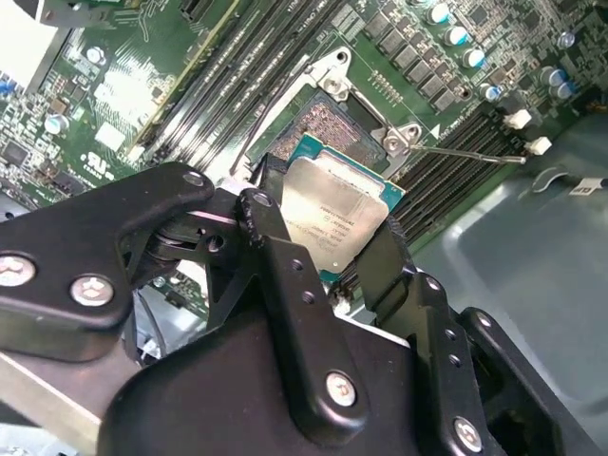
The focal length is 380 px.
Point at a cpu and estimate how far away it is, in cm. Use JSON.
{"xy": [337, 214], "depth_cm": 14.7}
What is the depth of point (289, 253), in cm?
9.1
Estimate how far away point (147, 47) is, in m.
0.188
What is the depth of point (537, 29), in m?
0.186
